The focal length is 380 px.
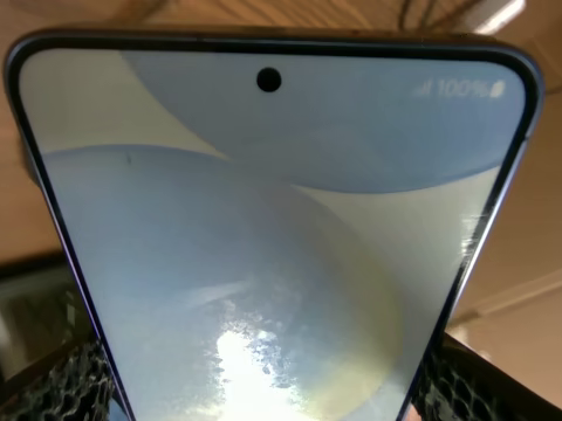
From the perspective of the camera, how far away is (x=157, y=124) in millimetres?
60

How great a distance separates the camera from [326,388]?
92 mm

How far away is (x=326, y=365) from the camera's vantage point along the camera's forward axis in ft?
0.290

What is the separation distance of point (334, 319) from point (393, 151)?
39mm

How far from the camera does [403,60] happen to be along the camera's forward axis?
0.182 ft

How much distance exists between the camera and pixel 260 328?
0.084m

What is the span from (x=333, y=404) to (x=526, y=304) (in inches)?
35.37

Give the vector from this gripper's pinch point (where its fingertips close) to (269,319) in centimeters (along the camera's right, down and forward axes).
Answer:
(0.1, -1.0, -1.3)

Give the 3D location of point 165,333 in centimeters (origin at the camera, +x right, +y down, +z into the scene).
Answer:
(-2.6, 2.8, 8.5)

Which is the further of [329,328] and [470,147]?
[329,328]

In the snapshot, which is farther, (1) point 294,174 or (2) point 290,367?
(2) point 290,367

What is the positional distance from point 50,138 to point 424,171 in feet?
0.204

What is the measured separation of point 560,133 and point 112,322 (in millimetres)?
901

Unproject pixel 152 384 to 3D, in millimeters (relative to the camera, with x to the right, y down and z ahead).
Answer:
(-32, 44, 94)

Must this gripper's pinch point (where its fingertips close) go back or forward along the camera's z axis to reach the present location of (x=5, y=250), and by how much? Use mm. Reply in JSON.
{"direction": "forward", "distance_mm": 245}

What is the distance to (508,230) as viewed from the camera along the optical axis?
2.675ft

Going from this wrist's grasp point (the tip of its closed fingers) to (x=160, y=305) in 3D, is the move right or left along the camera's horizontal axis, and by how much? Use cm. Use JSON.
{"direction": "left", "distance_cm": 2.3}

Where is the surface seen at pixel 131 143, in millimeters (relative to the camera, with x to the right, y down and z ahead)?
(-24, -11, 62)

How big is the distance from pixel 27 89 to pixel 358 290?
0.068 metres

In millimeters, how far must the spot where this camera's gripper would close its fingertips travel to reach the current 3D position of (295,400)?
16

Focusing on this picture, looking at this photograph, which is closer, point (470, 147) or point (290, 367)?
point (470, 147)

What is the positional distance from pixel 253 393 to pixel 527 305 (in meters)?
0.911

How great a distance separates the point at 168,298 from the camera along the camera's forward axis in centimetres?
7.9

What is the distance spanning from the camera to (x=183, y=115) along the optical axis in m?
0.059

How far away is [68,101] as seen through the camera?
0.058 m
